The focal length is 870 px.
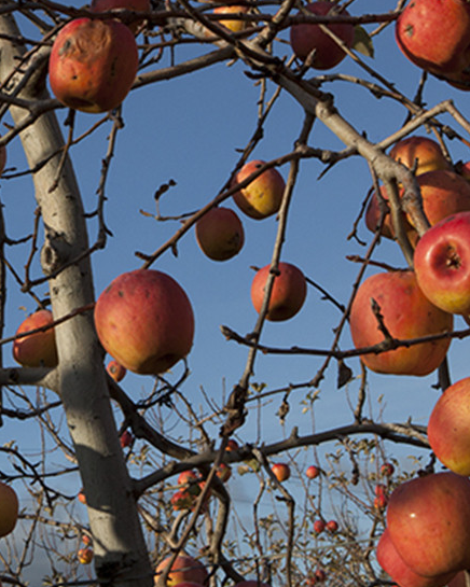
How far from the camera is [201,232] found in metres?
2.46

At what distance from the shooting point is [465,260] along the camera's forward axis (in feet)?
4.11

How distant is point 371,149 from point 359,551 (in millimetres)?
5729

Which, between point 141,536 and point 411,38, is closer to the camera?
point 411,38

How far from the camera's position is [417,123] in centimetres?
138

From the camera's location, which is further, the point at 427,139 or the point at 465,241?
the point at 427,139

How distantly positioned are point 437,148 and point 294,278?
0.62 meters

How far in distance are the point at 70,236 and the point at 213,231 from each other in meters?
0.42

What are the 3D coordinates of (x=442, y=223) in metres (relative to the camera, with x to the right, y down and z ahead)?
(0.31, -0.11, 1.31)

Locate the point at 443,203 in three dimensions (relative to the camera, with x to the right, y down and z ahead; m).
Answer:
(0.35, -0.15, 1.47)

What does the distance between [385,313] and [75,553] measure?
222 inches

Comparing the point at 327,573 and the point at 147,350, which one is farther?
the point at 327,573

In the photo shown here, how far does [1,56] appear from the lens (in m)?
2.55

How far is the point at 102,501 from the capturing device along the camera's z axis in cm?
235

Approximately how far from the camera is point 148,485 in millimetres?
2350

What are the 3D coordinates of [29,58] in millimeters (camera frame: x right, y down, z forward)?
(-488, -558, 2048)

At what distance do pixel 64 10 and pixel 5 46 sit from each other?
1311 mm

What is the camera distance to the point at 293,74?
1.59m

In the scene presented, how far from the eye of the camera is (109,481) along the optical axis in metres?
2.36

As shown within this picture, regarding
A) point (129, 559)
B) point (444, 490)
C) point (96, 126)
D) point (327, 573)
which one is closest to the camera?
point (444, 490)

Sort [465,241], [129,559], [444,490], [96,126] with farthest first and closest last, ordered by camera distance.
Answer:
[129,559] > [96,126] > [444,490] > [465,241]

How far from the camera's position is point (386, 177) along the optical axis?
4.36 ft

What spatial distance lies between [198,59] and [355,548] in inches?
227
